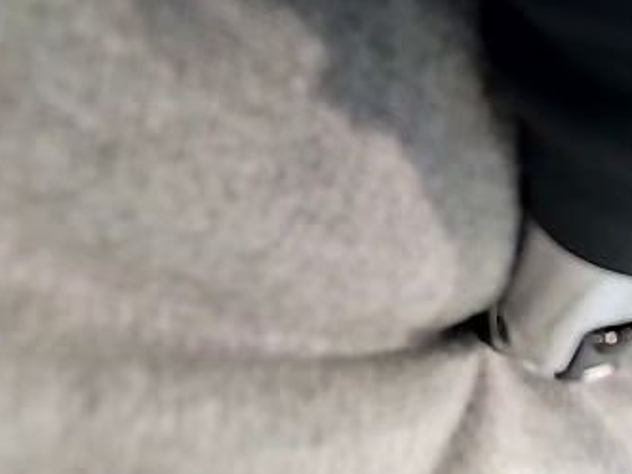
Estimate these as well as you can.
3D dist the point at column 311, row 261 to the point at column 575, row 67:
0.039 m
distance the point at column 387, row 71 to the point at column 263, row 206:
0.022 m
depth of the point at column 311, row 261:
0.074 m
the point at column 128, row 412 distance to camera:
0.067 m
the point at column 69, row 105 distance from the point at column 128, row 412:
0.033 m
